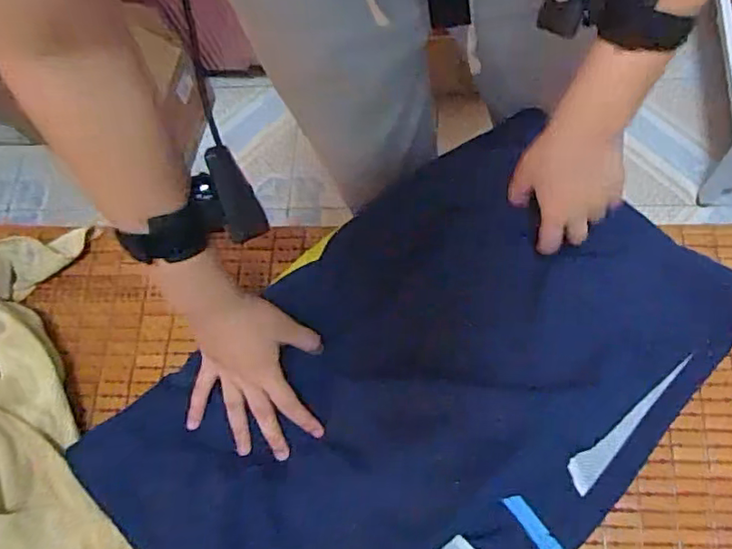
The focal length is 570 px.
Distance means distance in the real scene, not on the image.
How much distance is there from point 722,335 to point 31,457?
0.621 m

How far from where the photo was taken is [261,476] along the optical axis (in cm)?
52.0

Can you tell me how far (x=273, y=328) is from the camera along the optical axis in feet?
1.654

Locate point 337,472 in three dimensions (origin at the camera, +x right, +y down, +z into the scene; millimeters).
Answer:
(-23, 178, 513)

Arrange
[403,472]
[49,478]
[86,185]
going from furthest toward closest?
[49,478], [403,472], [86,185]

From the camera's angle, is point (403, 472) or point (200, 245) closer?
point (200, 245)

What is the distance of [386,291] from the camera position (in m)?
0.563

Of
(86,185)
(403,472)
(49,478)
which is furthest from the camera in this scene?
(49,478)

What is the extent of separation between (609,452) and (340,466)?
0.774 ft

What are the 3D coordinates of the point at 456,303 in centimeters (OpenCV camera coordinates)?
(9.1, 2.8, 55.9)

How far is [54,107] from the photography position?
37.0 centimetres

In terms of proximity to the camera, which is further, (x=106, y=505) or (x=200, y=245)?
(x=106, y=505)

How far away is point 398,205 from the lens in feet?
1.961

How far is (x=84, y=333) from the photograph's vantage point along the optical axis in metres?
0.633

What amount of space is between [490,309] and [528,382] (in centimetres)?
8.2

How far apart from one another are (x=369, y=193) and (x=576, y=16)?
28.5 centimetres

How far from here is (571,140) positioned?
433 mm

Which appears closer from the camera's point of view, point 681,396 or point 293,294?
point 681,396

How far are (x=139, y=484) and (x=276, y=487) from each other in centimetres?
11.4

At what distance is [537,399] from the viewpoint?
0.497 metres

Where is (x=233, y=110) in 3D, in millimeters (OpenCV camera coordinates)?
(-245, -313, 1176)

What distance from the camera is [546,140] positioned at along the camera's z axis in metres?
0.447

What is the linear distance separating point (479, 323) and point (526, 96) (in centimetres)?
24.0
